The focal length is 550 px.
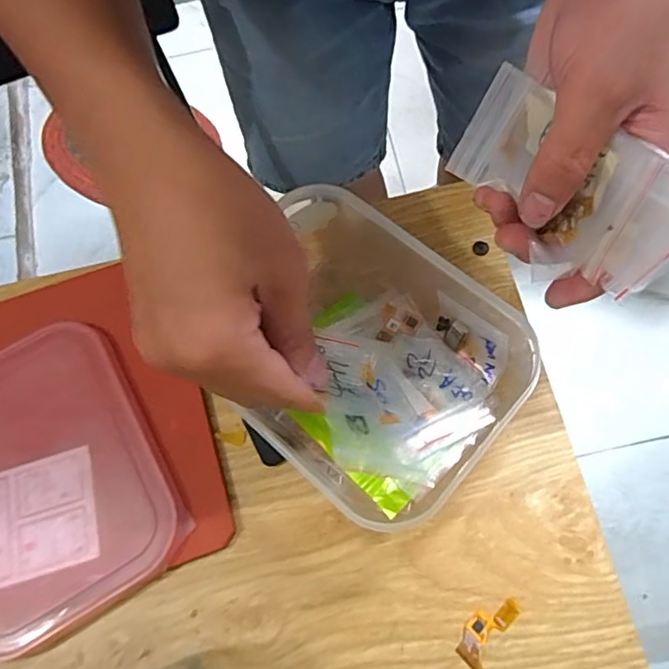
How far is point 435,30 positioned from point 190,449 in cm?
47.5

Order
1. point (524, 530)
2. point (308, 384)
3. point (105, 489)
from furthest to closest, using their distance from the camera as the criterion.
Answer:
point (105, 489)
point (524, 530)
point (308, 384)

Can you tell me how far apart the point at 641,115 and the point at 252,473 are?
0.888 ft

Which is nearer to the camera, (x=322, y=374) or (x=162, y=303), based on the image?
(x=162, y=303)

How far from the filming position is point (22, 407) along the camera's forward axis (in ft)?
1.165

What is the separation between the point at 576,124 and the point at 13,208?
130.6 cm

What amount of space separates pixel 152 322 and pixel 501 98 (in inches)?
7.45

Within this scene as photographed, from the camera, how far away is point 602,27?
0.214 metres

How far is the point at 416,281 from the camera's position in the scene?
35.0 cm

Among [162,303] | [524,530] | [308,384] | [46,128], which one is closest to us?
[162,303]

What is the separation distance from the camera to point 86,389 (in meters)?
0.352

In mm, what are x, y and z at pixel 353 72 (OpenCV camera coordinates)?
(21, -275, 583)

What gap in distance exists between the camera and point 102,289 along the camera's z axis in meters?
0.383

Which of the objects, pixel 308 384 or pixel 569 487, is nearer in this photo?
pixel 308 384

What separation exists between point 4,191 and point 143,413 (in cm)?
114.5

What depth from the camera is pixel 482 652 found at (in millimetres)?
277

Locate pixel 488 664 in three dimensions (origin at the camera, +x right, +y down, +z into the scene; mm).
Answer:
(78, 167, 275)

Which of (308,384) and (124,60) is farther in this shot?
(308,384)

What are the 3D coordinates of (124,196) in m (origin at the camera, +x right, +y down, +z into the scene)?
(-0.084, -0.055, 0.230)

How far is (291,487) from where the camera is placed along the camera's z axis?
324mm

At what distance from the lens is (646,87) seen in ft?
0.722

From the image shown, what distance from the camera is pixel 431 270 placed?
0.347m

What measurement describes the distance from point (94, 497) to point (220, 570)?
8.6 cm
